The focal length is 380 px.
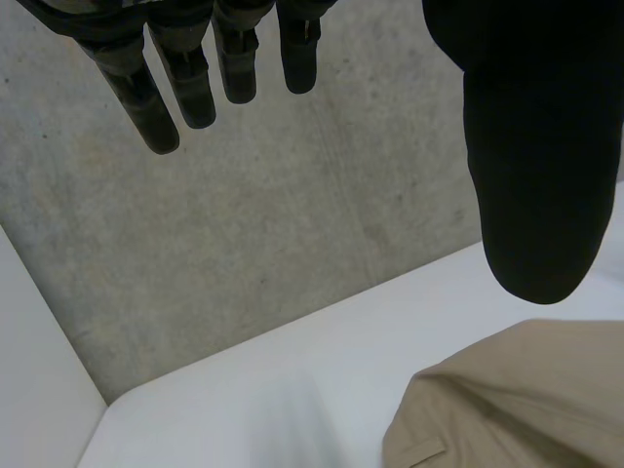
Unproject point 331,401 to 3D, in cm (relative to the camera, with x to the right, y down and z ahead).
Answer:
(2.3, 21.3, 49.5)

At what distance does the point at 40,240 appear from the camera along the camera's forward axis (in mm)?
648

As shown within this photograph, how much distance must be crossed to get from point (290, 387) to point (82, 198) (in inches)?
18.44

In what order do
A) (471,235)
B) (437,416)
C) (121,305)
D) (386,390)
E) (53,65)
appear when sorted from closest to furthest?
(437,416) < (386,390) < (53,65) < (121,305) < (471,235)

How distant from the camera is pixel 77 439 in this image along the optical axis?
23.18 inches

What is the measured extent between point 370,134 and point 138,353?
60.4 cm

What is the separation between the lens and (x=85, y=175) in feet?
2.106

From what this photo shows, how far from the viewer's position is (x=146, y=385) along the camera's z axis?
72.0 cm

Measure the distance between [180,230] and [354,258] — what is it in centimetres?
33.5

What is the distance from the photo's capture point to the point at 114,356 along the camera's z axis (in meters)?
0.712

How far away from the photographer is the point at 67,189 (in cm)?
64.1

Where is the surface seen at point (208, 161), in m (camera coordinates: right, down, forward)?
(-0.185, -0.134, 0.675)

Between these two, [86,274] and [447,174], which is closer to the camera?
[86,274]

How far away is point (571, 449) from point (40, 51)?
0.846 metres

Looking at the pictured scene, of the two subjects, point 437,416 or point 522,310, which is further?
point 522,310

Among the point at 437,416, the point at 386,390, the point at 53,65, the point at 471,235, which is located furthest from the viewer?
the point at 471,235

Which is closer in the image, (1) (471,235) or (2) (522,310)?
(2) (522,310)

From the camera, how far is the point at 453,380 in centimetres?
44.6

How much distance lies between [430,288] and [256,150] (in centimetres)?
39.9

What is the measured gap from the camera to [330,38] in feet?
2.208

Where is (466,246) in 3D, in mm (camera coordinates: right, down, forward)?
(325, 19, 808)

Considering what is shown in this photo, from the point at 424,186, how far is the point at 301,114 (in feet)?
0.924

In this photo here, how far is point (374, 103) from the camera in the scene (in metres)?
0.712
